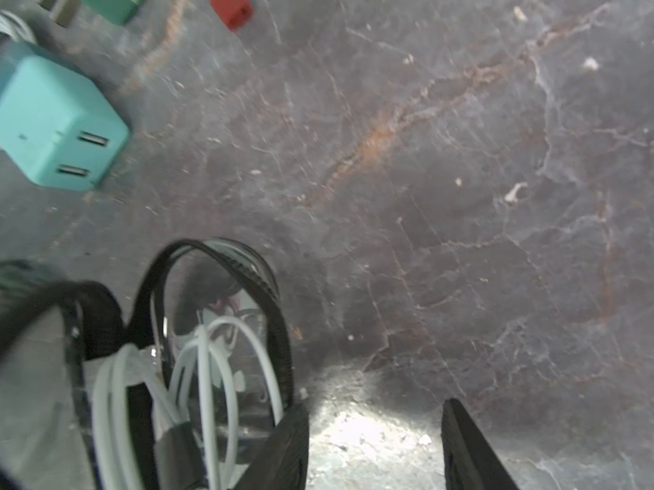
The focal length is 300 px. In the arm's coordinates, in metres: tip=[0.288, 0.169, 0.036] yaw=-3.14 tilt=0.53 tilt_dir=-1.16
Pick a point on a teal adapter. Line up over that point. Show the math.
Teal adapter: at (45, 111)
Spot straight below the gripper: (388, 392)
Gap right in the picture ≈ -0.140 m
Gap up in the picture ≈ 0.107 m
Picture right, in the arm's axes = (cos(yaw), sin(yaw)) = (cos(-3.14), sin(-3.14)) = (-1.000, -0.002)
Picture up, in the arm's axes = (-sin(yaw), cos(yaw)) = (0.002, -1.000)
Move = gap right × picture right + gap up × picture up = -0.140 × (-1.000, -0.002) + 0.107 × (0.002, -1.000) = (0.140, -0.107) m
New position = tip + move = (0.288, 0.169) + (0.140, -0.107) = (0.428, 0.062) m
Length of the move = √(0.140² + (-0.107)²) = 0.176 m
Lined up already (within 0.02 m)? 0.176 ≥ 0.02, so no
